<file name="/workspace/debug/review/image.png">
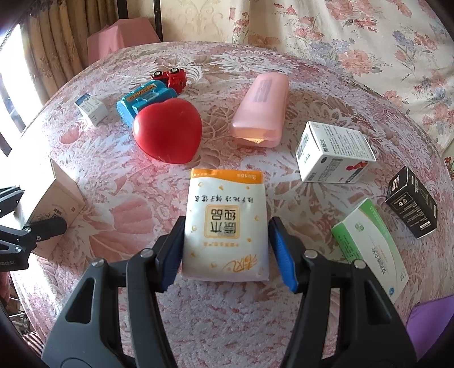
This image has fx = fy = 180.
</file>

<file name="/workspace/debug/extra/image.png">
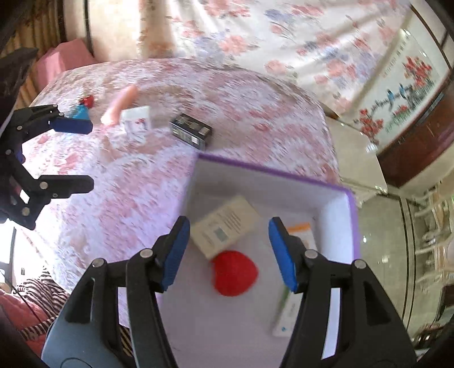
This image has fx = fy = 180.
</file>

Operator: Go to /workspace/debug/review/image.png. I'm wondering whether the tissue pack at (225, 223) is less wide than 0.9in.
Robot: No.
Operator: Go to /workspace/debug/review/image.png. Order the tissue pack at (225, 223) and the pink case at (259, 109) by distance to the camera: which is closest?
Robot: The tissue pack.
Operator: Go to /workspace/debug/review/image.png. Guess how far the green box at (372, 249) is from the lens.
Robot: 3.8in.
